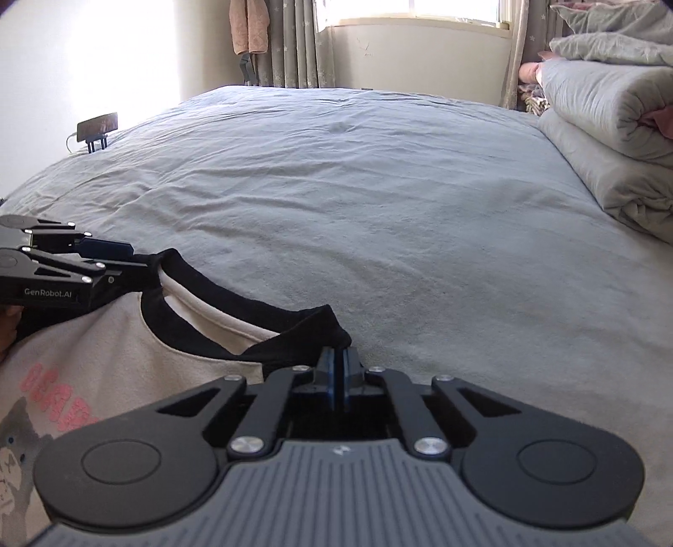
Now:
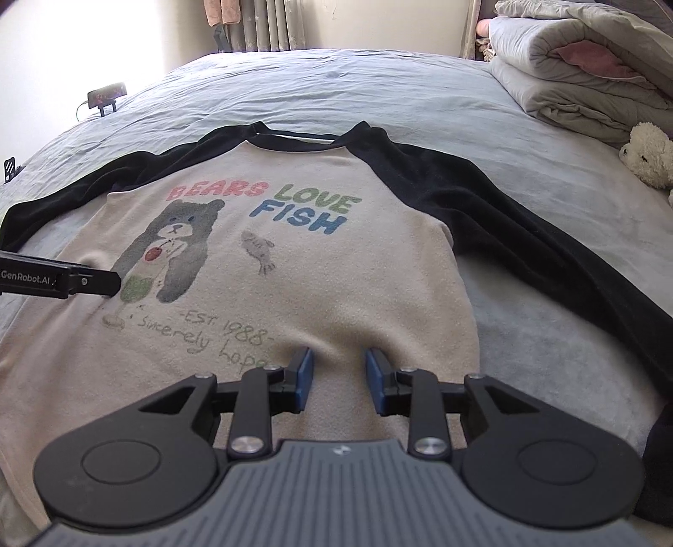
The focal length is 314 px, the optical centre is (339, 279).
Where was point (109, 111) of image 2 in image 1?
[98, 147]
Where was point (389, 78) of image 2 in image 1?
[413, 137]
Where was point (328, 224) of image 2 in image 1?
out of view
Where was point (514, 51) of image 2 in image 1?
[585, 108]
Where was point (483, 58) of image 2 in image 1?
[525, 108]
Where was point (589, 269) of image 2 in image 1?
out of view
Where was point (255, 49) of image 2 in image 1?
[282, 82]
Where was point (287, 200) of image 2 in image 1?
hidden
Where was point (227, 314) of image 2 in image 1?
out of view
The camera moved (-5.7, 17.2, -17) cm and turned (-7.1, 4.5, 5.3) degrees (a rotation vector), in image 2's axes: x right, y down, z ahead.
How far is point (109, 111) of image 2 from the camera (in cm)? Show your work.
Same point in image 1: (98, 147)
Lens distortion: too large to triangulate
Depth: about 79.9 cm
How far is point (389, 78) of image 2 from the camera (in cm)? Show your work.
Same point in image 1: (413, 137)
Lens distortion: too large to triangulate
Depth: about 64.7 cm
